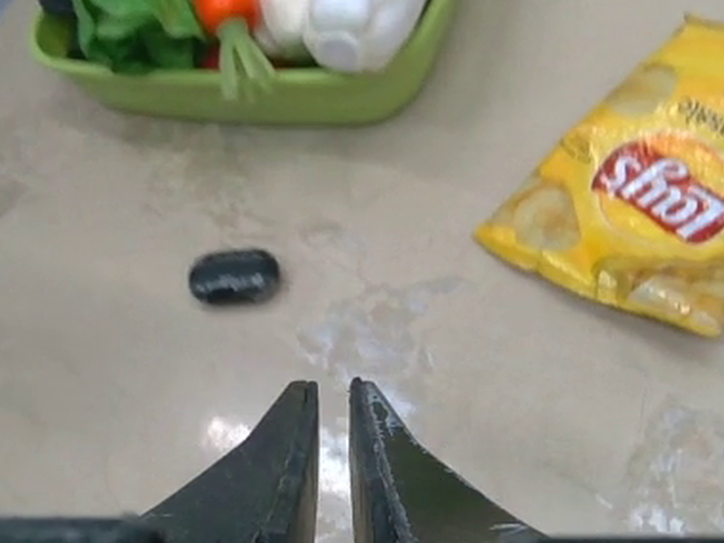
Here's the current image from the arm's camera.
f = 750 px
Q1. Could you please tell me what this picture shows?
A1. A gripper points towards a small dark, rounded object on a beige surface, with a yellow Lay's bag on the right and a green container of vegetable-like items at the top.

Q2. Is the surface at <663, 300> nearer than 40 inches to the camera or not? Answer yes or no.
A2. yes

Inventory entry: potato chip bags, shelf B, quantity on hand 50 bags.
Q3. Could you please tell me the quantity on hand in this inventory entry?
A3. The quantity on hand is 50 bags.

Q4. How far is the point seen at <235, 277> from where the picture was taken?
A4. 20.4 inches

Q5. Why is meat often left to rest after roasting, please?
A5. Resting helps the meat hold on to its juices when it is sliced.

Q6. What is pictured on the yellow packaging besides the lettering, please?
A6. Potato chips

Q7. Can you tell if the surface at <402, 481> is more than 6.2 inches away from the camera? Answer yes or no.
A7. no

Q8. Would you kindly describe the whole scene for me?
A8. The view looks down on a shiny beige surface with some pale, blotchy marks, and two dark gripper fingers reach in from the bottom. A small, glossy dark object lies left of the middle, and a yellow Lay's bag lies on the right. At the top, a green container holds leafy green, orange and white items that look like vegetables.

